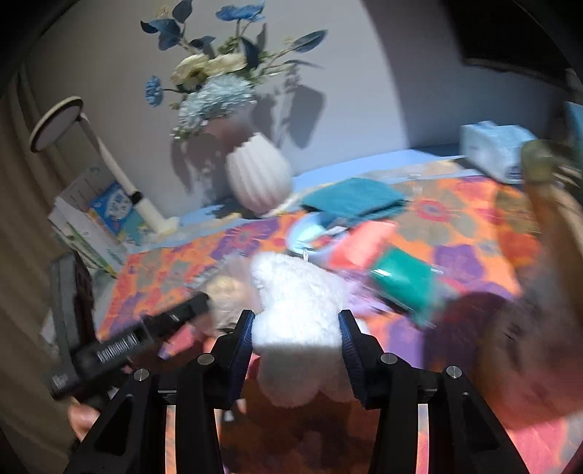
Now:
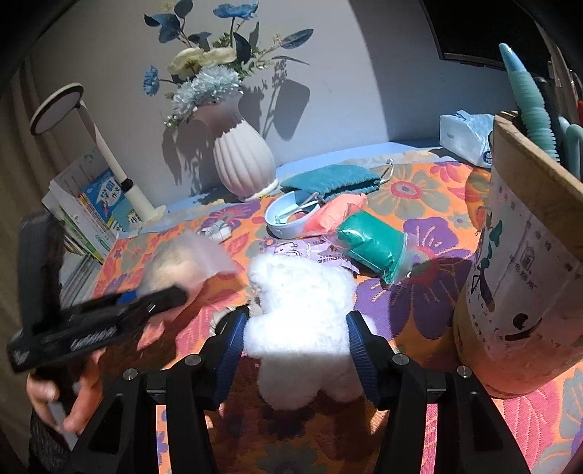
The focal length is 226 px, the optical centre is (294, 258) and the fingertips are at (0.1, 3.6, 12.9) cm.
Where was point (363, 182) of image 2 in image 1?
[389, 204]
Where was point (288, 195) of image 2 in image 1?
[310, 217]
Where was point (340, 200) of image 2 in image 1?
[368, 230]
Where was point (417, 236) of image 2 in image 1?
[446, 268]
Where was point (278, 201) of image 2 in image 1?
[299, 222]
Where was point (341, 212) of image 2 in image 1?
[369, 244]
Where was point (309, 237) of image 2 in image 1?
[337, 272]
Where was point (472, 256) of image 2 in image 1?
[501, 290]
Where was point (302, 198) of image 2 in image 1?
[326, 221]
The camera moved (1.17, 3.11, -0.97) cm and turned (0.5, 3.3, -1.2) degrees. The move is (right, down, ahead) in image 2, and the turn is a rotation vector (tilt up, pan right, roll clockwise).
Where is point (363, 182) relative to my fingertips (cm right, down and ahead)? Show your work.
Match in image 1: (389, 204)
Lens distortion: too large to triangulate
Estimated depth ≈ 22.9 cm
Right of the camera ≈ 7.6 cm
Down from the camera ≈ -8.4 cm
Offset = (right, down, depth) − fingertips = (7.6, -8.4, 22.9) − (0.1, 3.6, 12.9) = (7.5, -12.0, 10.0) cm
Between the fingers? no
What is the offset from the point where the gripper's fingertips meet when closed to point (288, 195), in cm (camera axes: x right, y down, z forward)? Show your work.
Match in image 1: (310, 217)
Lens distortion: small
With the camera's turn undone = (310, 217) rotated by (-0.5, -3.3, 1.2) degrees = (298, 219)
Shift in y = 219 − 195 = 24 px
Pixels from centre = 219 − 258 = -39 px
Depth = (focal length × move down − pixels from centre × move ahead) ÷ shift = (226 × 3.11 − (-39) × (-0.97)) ÷ 24 = (702.86 − 37.83) ÷ 24 = 665.03 ÷ 24 = 27.7 cm
Right of the camera ≈ -0.8 cm
Down from the camera ≈ -7.9 cm
Offset = (right, down, depth) − fingertips = (-0.8, -7.9, 27.7) − (0.1, 3.6, 12.9) = (-0.9, -11.5, 14.8) cm
Between the fingers? no
